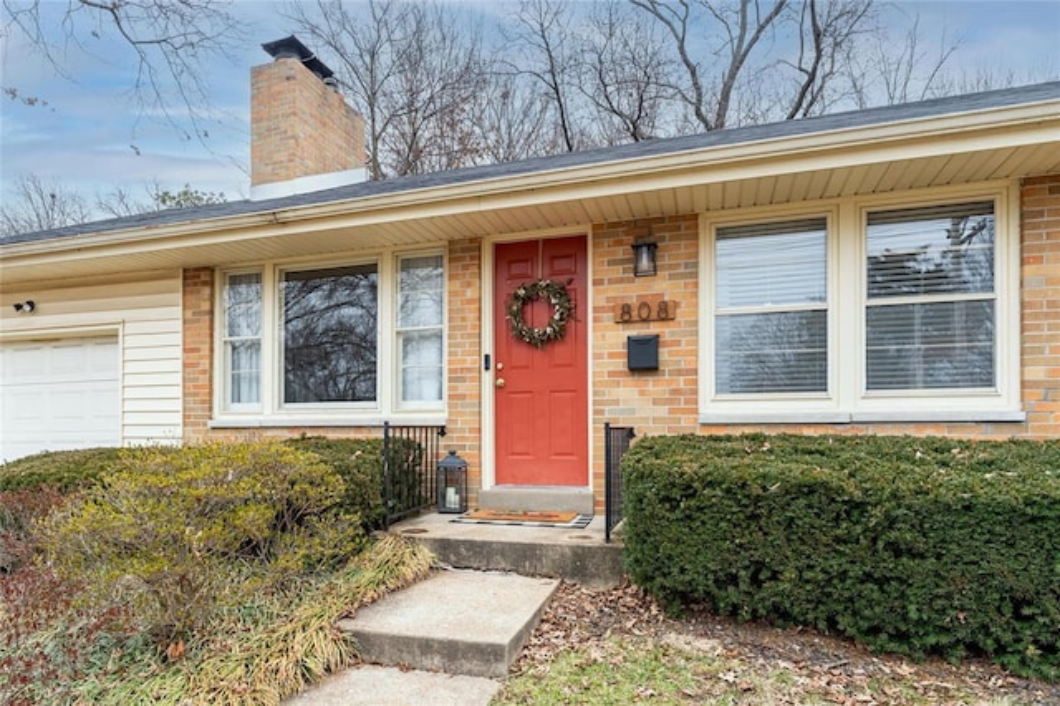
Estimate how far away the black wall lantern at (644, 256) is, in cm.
475.4
